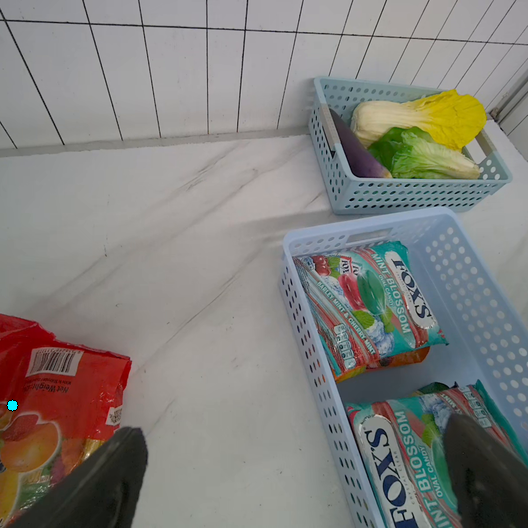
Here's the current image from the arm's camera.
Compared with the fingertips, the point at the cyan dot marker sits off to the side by 0.217 m to the left.
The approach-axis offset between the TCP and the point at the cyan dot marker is 0.108 m.
